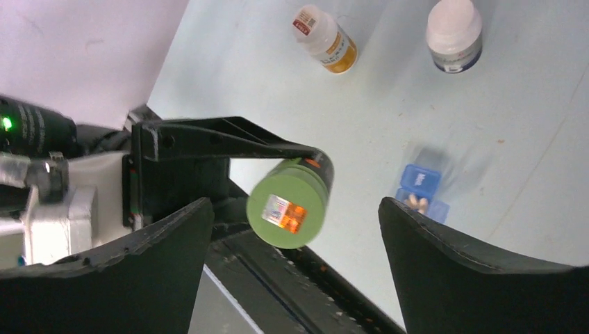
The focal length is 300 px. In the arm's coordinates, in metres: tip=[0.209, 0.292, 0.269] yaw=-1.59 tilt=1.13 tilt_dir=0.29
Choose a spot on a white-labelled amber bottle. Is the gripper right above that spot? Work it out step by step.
White-labelled amber bottle: pixel (321, 37)
Going straight down, the gripper lands at: (327, 204)
Error right in the picture ≈ -0.063 m
Error up in the picture ≈ 0.192 m
Picture right, in the arm's axes = (cos(yaw), sin(yaw)) = (cos(-1.59), sin(-1.59)) = (-0.019, -1.000)
Picture up, in the arm's axes = (-sin(yaw), cos(yaw)) = (1.000, -0.019)
Move = error right × picture right + error up × picture up = -0.063 × (-0.019, -1.000) + 0.192 × (1.000, -0.019) = (0.193, 0.059) m
New position = tip + move = (0.209, 0.292) + (0.193, 0.059) = (0.402, 0.351) m
Length of the move = √(0.193² + 0.059²) = 0.202 m
Lined up (within 0.02 m)? 0.202 ≥ 0.02, so no
